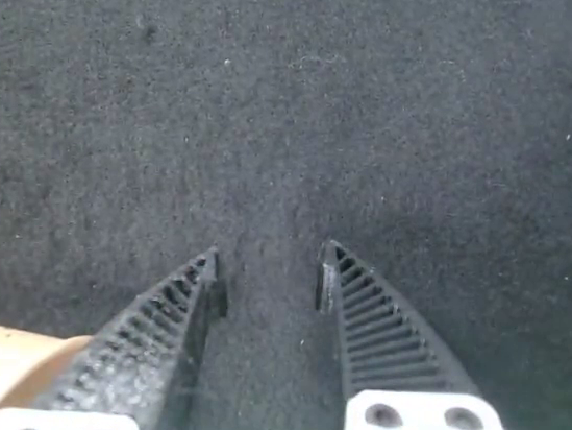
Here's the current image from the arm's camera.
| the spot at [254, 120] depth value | 17.2 centimeters |
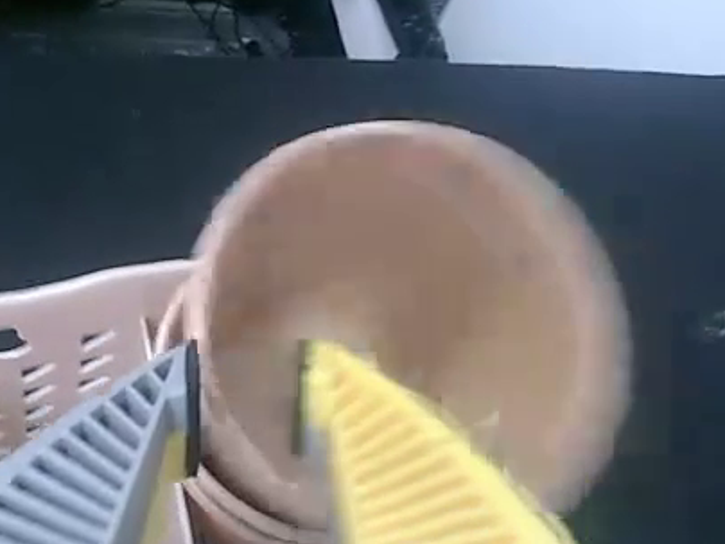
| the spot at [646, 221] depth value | 45.0 centimeters |
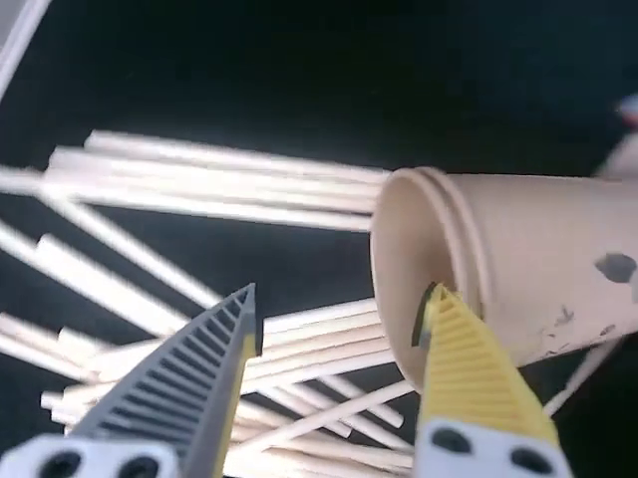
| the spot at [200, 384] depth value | 9.3 centimeters |
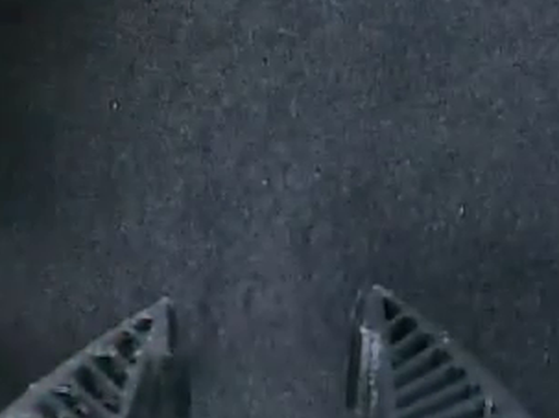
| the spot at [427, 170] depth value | 16.3 centimeters |
